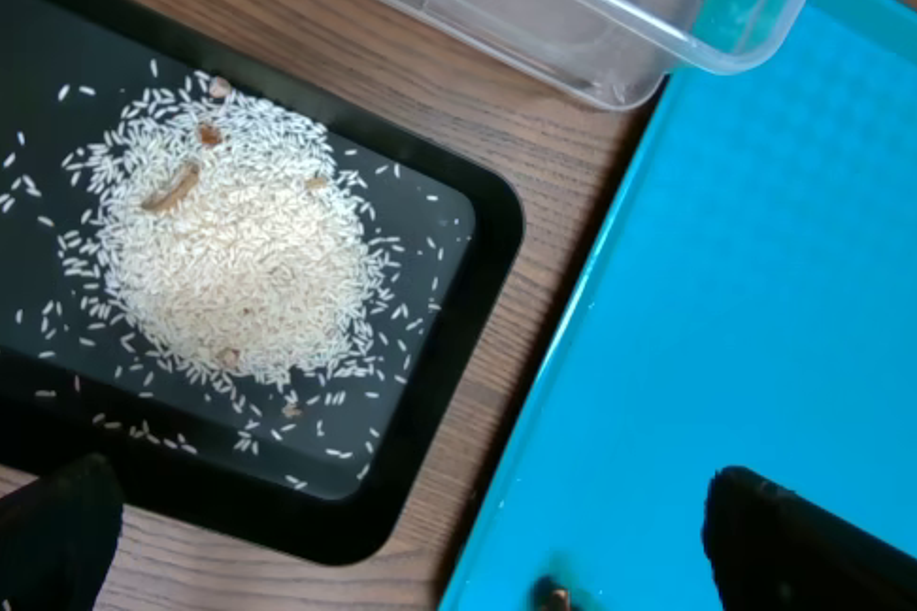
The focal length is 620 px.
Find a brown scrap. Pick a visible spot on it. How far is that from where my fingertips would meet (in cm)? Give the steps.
Where the fingertips would meet: at (409, 489), depth ~ 9.5 cm
Brown scrap: at (163, 198), depth ~ 26.9 cm
Forward = object depth - fingertip depth = 26.9 - 9.5 = 17.4 cm
Right of the fingertips ~ -11.0 cm
Down from the fingertips ~ -6.6 cm
Total distance = sqrt(forward**2 + right**2 + down**2) = sqrt(17.4**2 + (-11.0)**2 + (-6.6)**2) = 21.6 cm
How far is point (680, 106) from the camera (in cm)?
30.7
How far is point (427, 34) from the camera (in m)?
0.284
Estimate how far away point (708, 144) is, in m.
0.312
